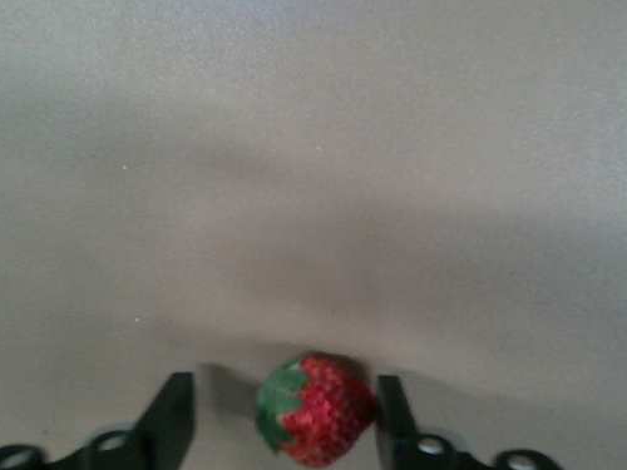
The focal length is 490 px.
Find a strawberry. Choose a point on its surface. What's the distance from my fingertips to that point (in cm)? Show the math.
Where the fingertips would meet: pixel (287, 397), depth ~ 16.4 cm
Strawberry: pixel (317, 406), depth ~ 13.8 cm
Forward = object depth - fingertip depth = 13.8 - 16.4 = -2.6 cm
Right of the fingertips ~ 1.0 cm
Down from the fingertips ~ -0.7 cm
Distance = sqrt(forward**2 + right**2 + down**2) = sqrt((-2.6)**2 + 1.0**2 + (-0.7)**2) = 2.9 cm
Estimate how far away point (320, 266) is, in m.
0.155
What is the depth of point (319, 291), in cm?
15.7
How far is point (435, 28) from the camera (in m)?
0.141
